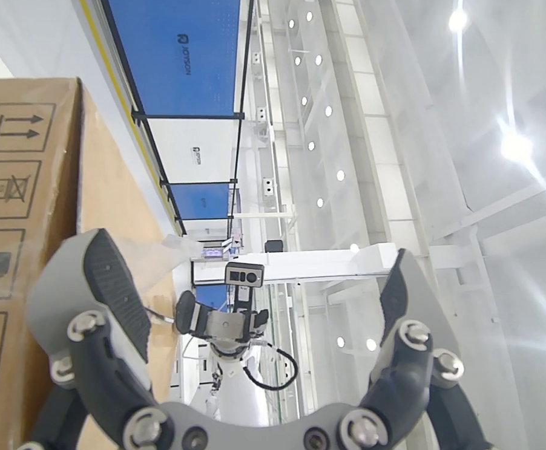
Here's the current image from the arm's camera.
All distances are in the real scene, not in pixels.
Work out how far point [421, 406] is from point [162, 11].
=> 2.7 meters
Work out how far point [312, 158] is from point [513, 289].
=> 4.9 meters
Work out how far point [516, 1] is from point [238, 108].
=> 3.6 meters
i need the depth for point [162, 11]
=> 2.0 meters
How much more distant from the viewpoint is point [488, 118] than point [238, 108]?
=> 0.9 meters
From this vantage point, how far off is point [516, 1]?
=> 3.4 meters
